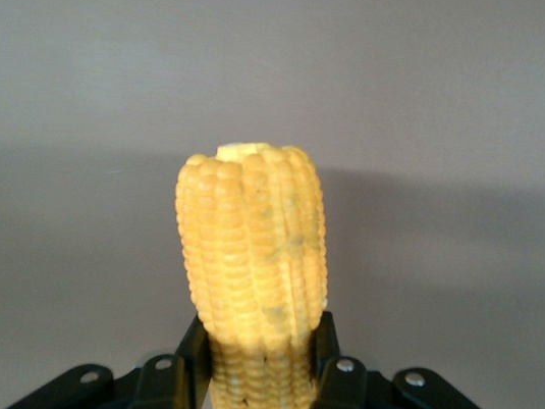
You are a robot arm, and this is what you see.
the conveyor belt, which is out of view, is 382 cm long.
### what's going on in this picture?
a black two-fingered gripper is holding a piece of yellow corn on the cob in front of a plain grey background.

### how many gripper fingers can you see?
two

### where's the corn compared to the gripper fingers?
between the two fingers

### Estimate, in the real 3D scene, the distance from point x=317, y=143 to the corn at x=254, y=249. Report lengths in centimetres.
approx. 12.8 cm

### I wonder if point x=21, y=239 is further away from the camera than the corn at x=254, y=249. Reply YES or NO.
YES

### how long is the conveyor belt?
the conveyor belt is 382 cm long.

